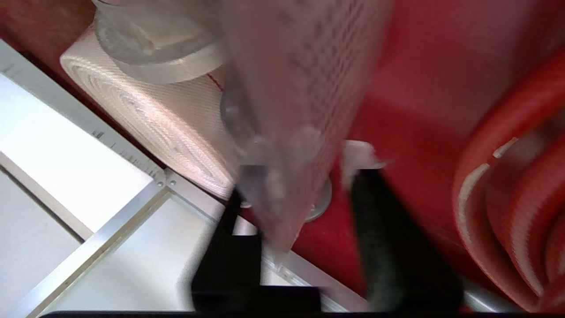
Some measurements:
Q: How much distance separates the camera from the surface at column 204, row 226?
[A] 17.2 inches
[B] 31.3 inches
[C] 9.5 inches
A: [A]
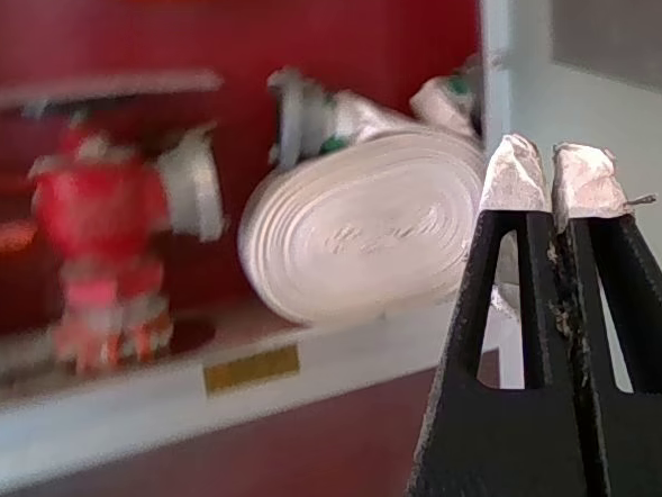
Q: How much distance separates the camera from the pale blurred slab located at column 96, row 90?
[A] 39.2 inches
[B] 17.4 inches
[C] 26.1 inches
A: [C]
